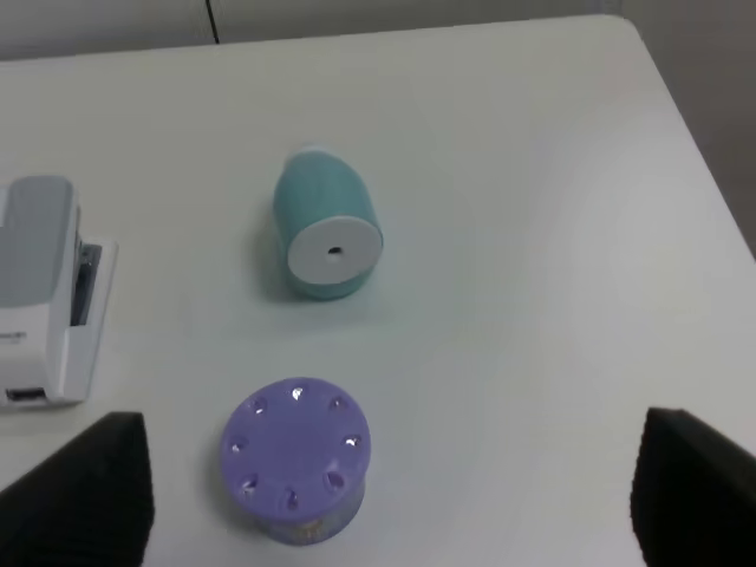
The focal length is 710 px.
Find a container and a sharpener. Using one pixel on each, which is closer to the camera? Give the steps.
Container: pixel (297, 460), depth ≈ 35.2 cm
Sharpener: pixel (326, 238), depth ≈ 41.8 cm
Compare the depths: 35.2 < 41.8
Closer: container
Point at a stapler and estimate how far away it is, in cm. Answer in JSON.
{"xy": [43, 289], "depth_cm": 40.8}
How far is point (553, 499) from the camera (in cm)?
39.1
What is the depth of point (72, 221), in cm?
44.6
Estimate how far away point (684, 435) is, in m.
0.11
